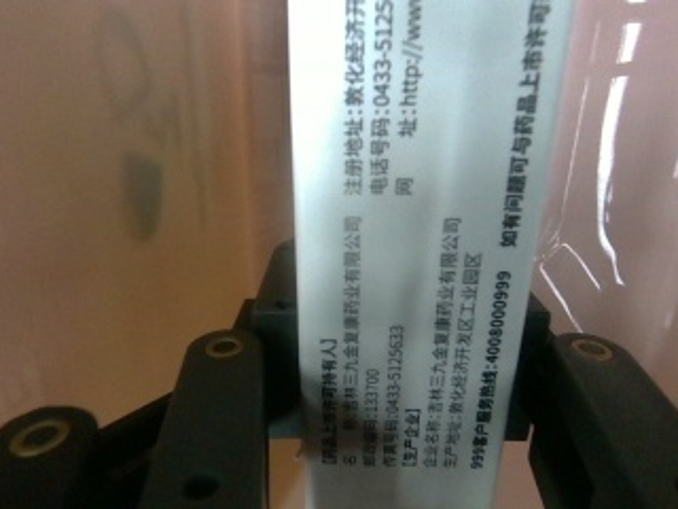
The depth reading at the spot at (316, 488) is 83 millimetres.
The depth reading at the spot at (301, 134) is 60 millimetres.
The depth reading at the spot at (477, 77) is 57 millimetres.
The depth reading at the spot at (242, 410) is 61 millimetres.
